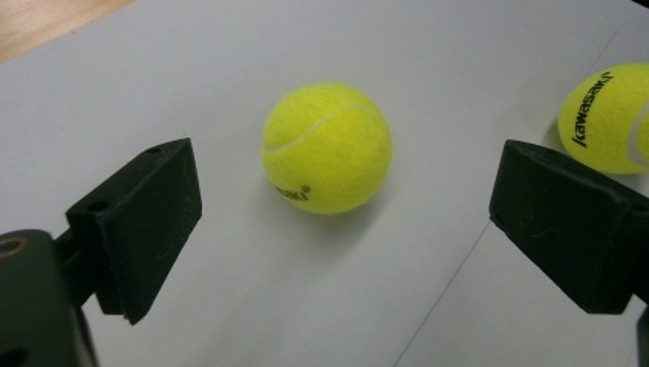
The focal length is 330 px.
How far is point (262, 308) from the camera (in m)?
0.16
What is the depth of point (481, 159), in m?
0.22
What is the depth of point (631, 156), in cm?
18.6
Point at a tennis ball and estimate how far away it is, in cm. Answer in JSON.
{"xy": [328, 141], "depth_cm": 14.0}
